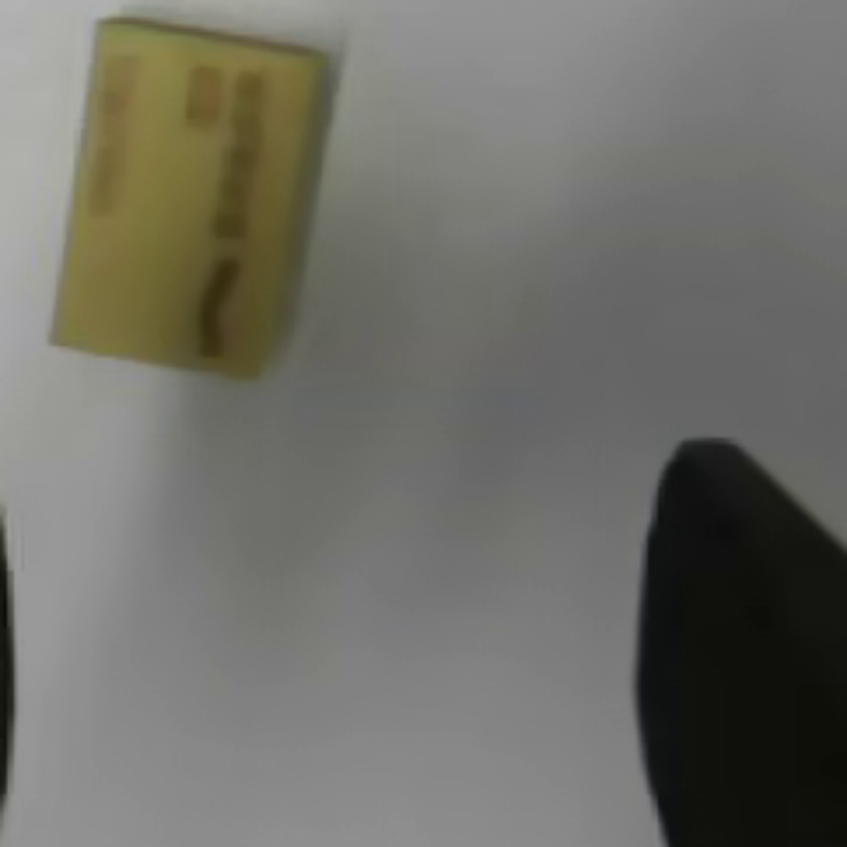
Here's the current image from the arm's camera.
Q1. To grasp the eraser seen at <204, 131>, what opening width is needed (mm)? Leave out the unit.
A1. 21

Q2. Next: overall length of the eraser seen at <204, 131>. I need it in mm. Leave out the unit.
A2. 30

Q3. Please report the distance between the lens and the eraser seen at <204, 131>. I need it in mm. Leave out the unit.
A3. 153

